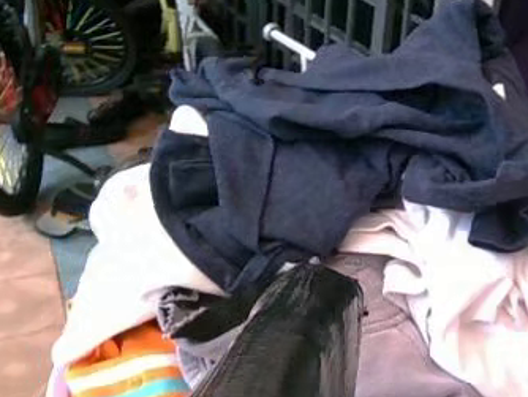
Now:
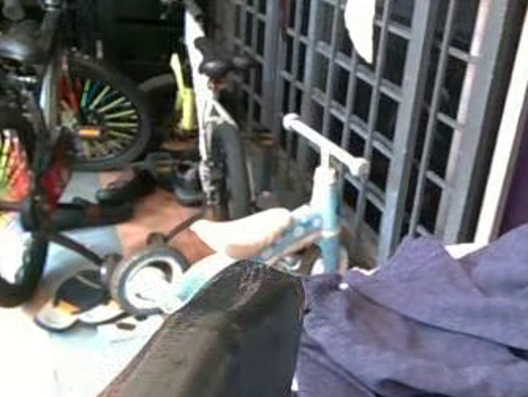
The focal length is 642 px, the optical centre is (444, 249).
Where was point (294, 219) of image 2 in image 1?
hidden
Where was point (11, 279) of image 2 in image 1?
[10, 190]
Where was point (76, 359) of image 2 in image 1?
[77, 262]
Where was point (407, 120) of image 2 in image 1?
[381, 24]
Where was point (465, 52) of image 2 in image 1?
out of view
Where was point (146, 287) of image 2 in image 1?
hidden
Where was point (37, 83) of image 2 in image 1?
out of view
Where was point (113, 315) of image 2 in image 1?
hidden
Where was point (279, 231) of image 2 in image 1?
hidden
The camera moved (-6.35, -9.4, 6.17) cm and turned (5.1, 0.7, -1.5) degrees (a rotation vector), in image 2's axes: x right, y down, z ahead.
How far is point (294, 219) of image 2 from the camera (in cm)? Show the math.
In image 1: hidden, so can't triangulate
Estimated depth ≈ 144.6 cm
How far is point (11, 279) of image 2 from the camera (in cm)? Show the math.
In image 1: (10, 190)
Lens distortion: small
Corrected for the turn = (10, 190) rotated by (-5.1, -0.7, 1.5) degrees = (2, 236)
Disparity in y = 236 - 279 = -43 px
Pixels from centre = 236 - 249 = -13 px
Depth = (focal length · move down - pixels from centre · move ahead) / disparity = (642 · (-9.4) - (-13) · 6.17) / (-43) = (-6034.8 - (-80.21)) / (-43) = -5954.59 / (-43) = 138.5 cm
